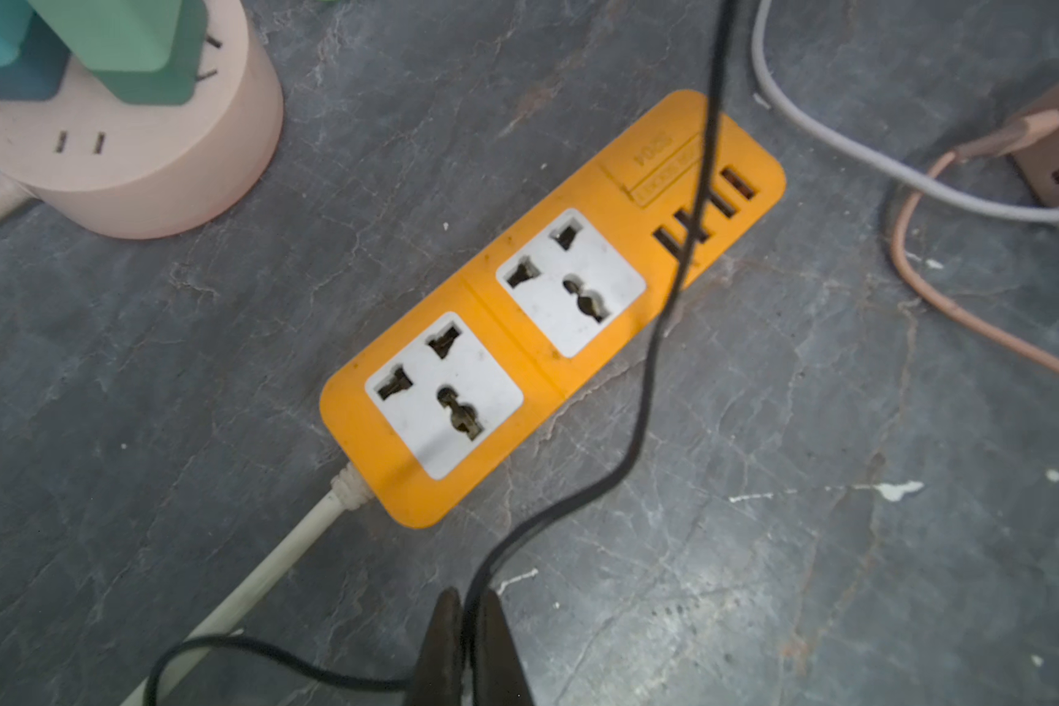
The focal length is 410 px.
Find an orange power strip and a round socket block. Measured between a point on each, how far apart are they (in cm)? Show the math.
Orange power strip: pixel (463, 377), depth ≈ 11.8 cm
Round socket block: pixel (140, 171), depth ≈ 13.3 cm
Offset across the image ≈ 12.2 cm
Depth offset = 13.3 − 11.8 = 1.5 cm
Distance = √(offset across the image² + depth offset²) = √(12.2² + 1.5²) = 12.3 cm
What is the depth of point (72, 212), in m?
0.143
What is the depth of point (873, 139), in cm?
17.0
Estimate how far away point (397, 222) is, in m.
0.161
